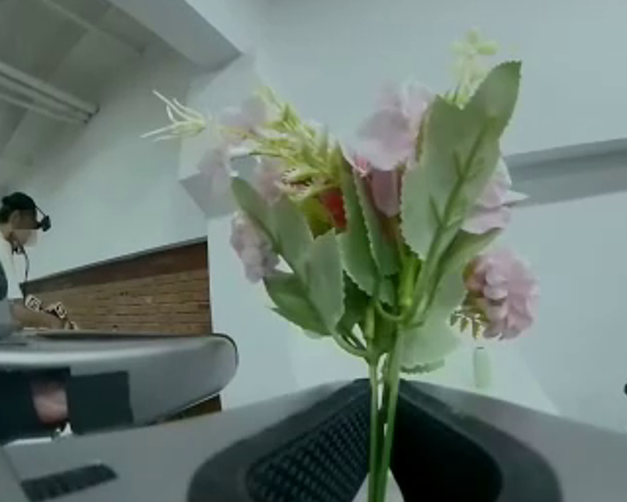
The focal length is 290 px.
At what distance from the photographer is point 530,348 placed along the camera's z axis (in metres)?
0.80

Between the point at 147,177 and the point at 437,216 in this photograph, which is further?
the point at 147,177

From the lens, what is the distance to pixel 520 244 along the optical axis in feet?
2.77

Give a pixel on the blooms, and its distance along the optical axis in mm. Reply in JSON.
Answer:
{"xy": [385, 202], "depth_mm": 95}

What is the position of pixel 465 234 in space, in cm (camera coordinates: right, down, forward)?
(5.2, -0.6, 9.3)

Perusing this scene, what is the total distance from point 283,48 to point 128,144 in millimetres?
1253

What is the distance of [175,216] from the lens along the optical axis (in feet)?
5.03

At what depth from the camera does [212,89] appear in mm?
1186

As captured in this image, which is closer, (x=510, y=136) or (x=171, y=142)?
(x=510, y=136)

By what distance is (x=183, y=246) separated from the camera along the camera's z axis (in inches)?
62.55

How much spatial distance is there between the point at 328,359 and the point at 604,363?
97.0 cm

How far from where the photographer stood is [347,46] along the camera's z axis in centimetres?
111.9

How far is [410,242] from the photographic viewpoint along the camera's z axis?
93 millimetres

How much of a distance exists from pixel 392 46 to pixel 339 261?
50.47 inches

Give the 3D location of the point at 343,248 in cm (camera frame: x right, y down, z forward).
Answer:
(1.0, -0.1, 10.0)

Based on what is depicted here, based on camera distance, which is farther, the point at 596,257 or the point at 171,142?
the point at 171,142

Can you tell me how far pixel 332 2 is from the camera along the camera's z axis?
118.0 centimetres

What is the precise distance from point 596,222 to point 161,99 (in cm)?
232.8
